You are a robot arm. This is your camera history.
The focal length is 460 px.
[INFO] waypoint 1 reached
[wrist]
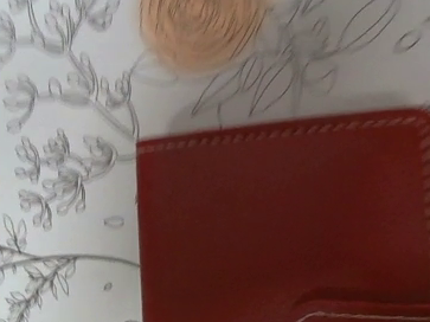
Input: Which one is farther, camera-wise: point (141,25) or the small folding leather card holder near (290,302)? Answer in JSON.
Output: {"result": "point (141,25)"}
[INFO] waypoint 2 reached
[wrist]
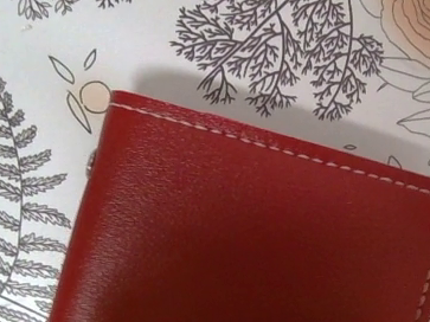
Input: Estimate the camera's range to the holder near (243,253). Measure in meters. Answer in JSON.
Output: {"result_m": 0.092}
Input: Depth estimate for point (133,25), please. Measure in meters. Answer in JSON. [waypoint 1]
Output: {"result_m": 0.146}
